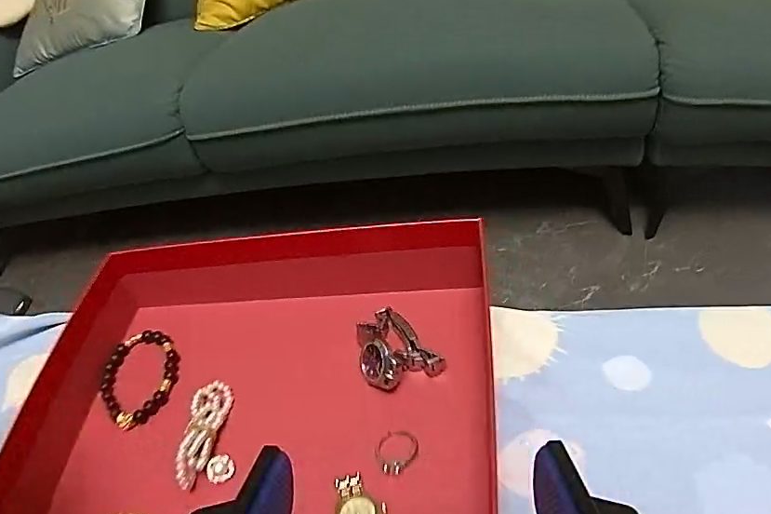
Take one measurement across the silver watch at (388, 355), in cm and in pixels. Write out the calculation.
Physical size ≈ 3.5 cm
Edges: (362, 373), (418, 336)
Apparent size = √((418 - 362)² + (373 - 336)²) = 67 px
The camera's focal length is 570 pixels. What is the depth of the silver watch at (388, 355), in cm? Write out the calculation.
Depth = focal length · physical size / apparent size = 570 · 3.5 / 67 = 29.8 cm
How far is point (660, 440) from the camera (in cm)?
24.3
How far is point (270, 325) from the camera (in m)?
0.34
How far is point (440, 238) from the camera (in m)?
0.31
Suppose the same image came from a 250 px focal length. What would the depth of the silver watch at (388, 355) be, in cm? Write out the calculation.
Depth = focal length · physical size / apparent size = 250 · 3.5 / 67 = 13.1 cm
